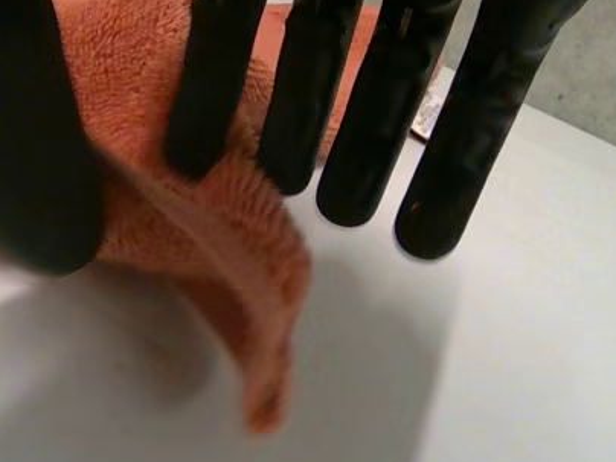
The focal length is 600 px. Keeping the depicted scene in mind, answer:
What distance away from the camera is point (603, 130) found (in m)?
0.59

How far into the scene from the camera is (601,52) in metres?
0.57

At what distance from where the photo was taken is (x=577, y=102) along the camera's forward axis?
23.23 inches

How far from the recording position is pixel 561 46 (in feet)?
1.89

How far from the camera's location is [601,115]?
587 millimetres
